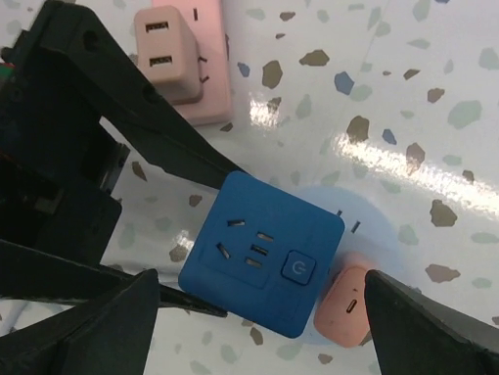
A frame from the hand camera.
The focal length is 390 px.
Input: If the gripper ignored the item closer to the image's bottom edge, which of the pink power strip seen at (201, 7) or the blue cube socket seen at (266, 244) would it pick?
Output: the pink power strip
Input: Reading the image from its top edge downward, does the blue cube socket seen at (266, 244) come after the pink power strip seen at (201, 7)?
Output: yes
